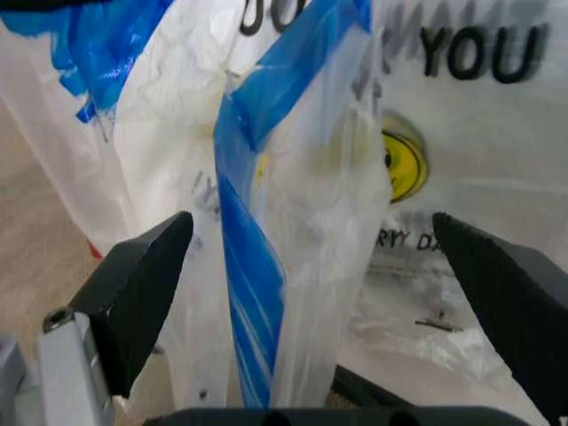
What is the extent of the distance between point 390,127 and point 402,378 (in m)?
0.298

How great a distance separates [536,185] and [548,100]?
2.10 inches

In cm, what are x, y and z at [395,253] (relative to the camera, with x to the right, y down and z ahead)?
(12.6, 3.1, 31.5)

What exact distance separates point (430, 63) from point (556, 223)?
14.4 centimetres

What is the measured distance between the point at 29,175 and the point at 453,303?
190.6cm

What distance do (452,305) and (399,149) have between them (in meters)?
0.138

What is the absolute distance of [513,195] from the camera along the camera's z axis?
243mm

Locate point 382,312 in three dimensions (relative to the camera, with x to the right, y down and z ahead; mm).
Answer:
(118, 85, 333)

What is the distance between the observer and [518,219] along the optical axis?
0.249m

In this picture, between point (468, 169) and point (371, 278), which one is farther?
point (371, 278)

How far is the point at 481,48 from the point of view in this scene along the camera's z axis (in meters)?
0.217

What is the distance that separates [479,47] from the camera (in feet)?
0.714

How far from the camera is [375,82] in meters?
0.267

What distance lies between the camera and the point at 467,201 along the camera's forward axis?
10.41 inches

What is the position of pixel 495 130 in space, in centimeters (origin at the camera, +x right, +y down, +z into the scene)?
(17.6, -5.2, 23.2)

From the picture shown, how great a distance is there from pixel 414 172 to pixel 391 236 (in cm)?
5.8

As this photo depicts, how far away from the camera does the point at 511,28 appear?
8.02 inches

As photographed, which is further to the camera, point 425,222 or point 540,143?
point 425,222

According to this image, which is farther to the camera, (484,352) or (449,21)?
(484,352)

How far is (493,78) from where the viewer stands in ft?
0.719

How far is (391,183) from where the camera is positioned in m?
0.294
